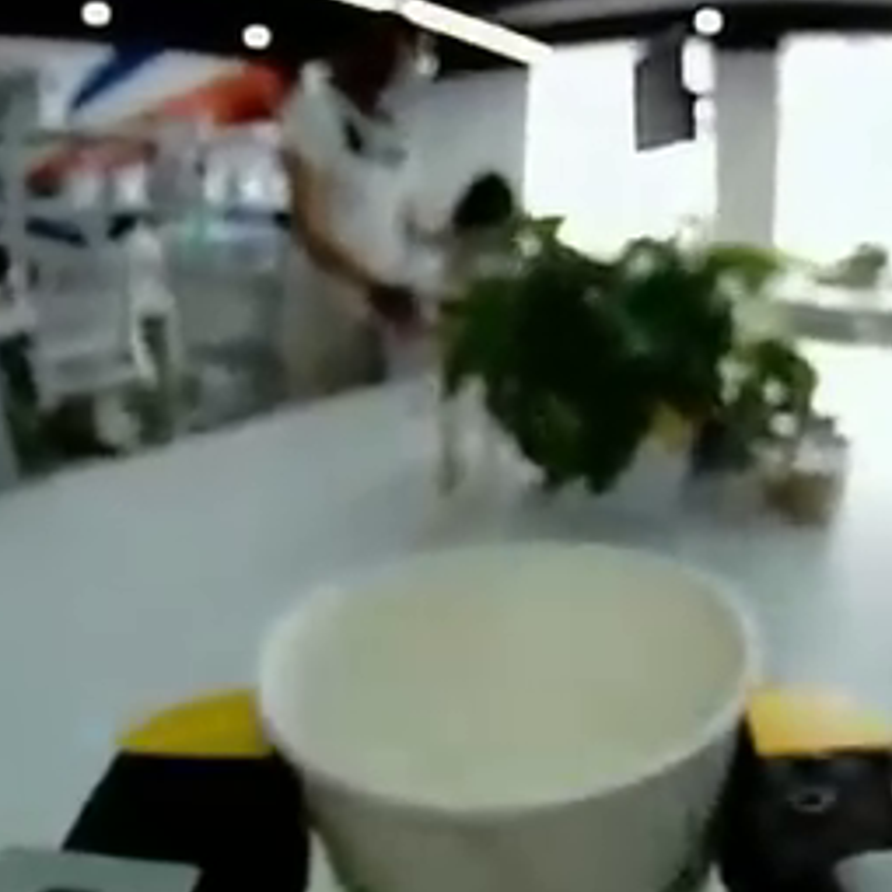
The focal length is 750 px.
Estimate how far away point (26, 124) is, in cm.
401.7
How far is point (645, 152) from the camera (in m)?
2.16
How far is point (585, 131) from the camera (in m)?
5.67
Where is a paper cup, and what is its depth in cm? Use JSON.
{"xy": [505, 722], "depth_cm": 12.3}
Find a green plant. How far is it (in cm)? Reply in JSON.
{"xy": [582, 351], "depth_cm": 65.0}
